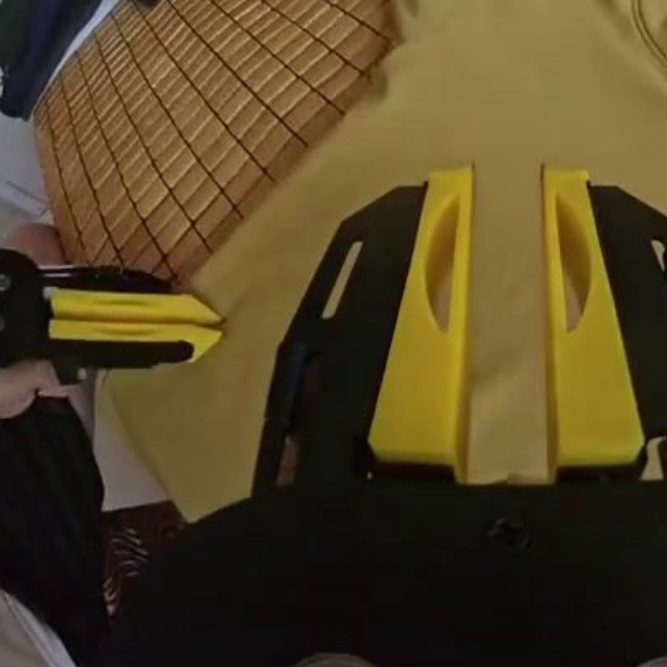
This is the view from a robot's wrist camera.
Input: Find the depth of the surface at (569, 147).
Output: The depth is 10.1 in.
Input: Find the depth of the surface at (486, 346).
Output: The depth is 10.5 in.
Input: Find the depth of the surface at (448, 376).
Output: The depth is 2.9 in.
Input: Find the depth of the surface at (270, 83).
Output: The depth is 14.8 in.
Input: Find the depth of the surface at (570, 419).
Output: The depth is 2.5 in.
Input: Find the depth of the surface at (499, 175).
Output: The depth is 10.9 in.
